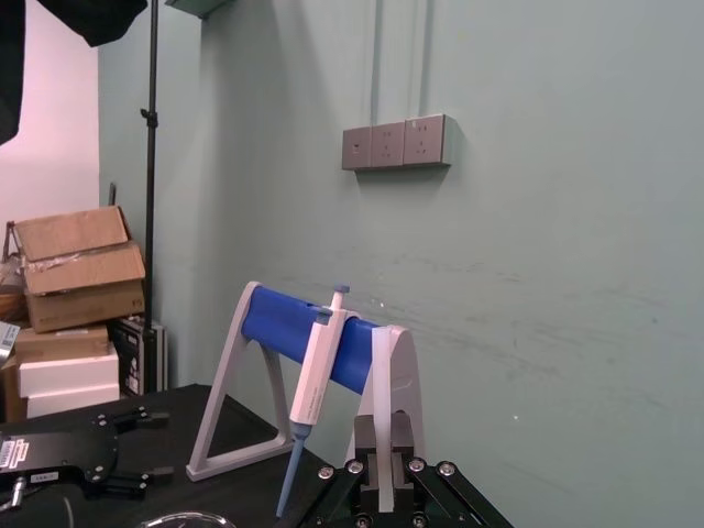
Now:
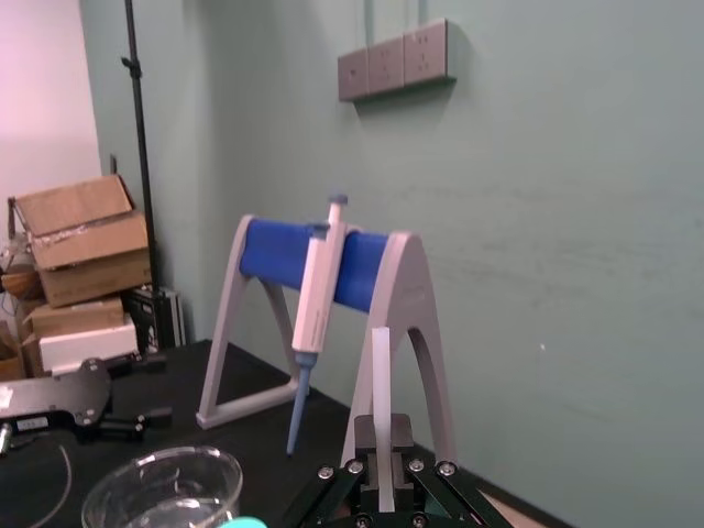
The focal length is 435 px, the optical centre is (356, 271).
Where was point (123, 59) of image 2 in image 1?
[142, 110]
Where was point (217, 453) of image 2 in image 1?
[223, 521]
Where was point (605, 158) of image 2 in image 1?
[577, 253]
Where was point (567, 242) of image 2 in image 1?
[541, 324]
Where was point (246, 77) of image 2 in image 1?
[255, 133]
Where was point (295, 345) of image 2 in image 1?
[293, 417]
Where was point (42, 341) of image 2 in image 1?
[22, 367]
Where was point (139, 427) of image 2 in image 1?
[143, 485]
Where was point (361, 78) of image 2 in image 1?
[364, 152]
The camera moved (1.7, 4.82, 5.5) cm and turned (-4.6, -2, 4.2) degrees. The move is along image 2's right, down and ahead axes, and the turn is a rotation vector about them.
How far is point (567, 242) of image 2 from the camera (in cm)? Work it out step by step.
Same point in image 1: (541, 324)
Lens distortion: small
Without the rotation = (541, 324) rotated by (4.6, 2, -4.2) degrees = (560, 275)
Disparity in y = 275 - 242 = 33 px
Pixels from centre = 275 - 271 = 4 px
Depth = (focal length · move down - pixels from centre · move ahead) / disparity = (435 · 4.82 - 4 · 5.5) / 33 = (2096.7 - 22) / 33 = 2074.7 / 33 = 62.9 cm
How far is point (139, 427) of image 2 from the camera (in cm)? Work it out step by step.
Same point in image 1: (143, 485)
Lens distortion: small
Without the rotation = (143, 485) rotated by (4.6, 2, -4.2) degrees = (183, 454)
Disparity in x = 183 - 139 = 44 px
Pixels from centre = 183 - 356 = -173 px
Depth = (focal length · move right - pixels from centre · move ahead) / disparity = (435 · 1.7 - (-173) · 5.5) / 44 = (739.5 - (-951.5)) / 44 = 1691 / 44 = 38.4 cm
